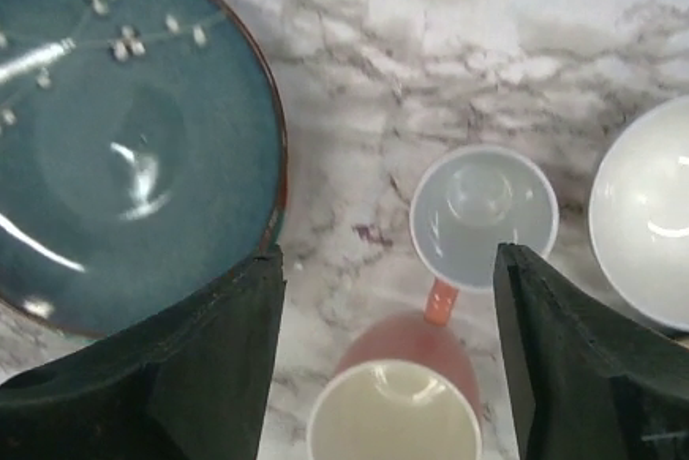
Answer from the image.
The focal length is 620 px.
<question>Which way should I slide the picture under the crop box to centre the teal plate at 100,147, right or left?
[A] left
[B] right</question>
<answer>B</answer>
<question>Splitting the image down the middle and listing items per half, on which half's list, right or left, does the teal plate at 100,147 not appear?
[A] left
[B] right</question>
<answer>B</answer>
